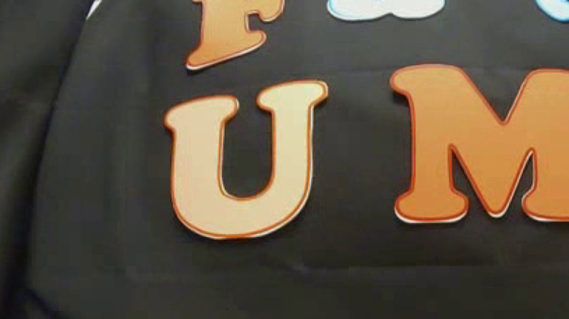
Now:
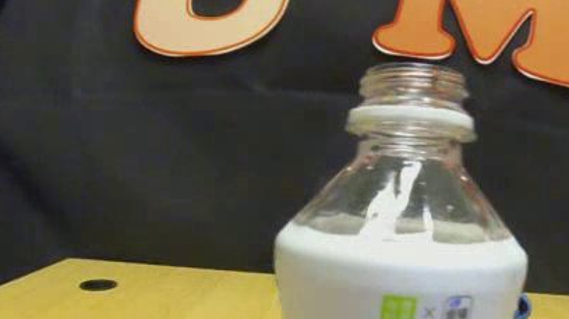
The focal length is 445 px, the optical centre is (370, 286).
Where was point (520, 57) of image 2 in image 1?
[529, 203]
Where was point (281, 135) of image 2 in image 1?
[327, 308]
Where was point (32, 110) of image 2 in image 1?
[90, 287]
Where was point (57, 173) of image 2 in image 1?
out of view
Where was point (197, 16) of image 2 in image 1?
[230, 195]
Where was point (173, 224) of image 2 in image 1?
out of view
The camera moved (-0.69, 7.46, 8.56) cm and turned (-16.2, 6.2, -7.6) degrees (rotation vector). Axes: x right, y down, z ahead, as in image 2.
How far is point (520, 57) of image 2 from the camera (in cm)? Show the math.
Same point in image 1: (529, 203)
Lens distortion: too large to triangulate
Depth by eye ≈ 55.7 cm
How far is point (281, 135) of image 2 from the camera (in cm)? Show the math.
Same point in image 1: (327, 308)
Lens distortion: too large to triangulate
Depth by eye ≈ 60.0 cm
